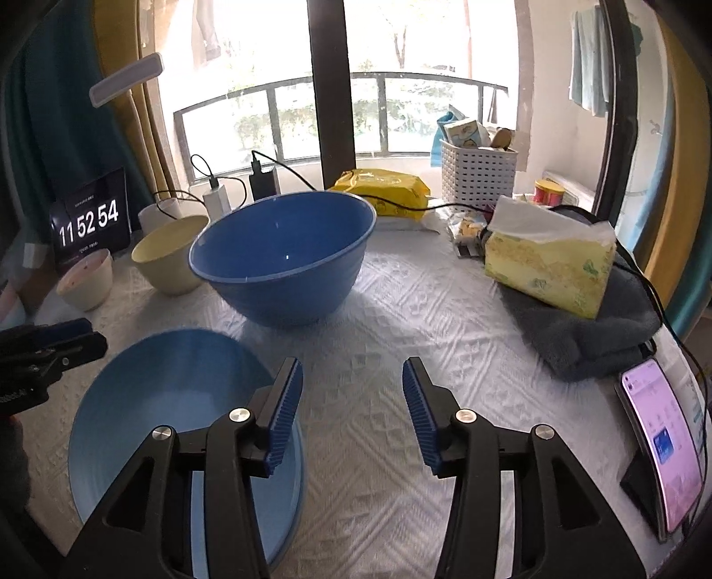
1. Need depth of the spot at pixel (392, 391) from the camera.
~18.3 cm
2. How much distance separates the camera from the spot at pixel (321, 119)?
~44.6 cm
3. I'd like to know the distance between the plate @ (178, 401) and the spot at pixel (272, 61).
~205.0 cm
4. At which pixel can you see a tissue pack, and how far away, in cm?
(552, 267), 17.9 cm
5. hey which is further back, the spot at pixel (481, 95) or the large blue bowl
The spot at pixel (481, 95)
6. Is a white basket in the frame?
Yes
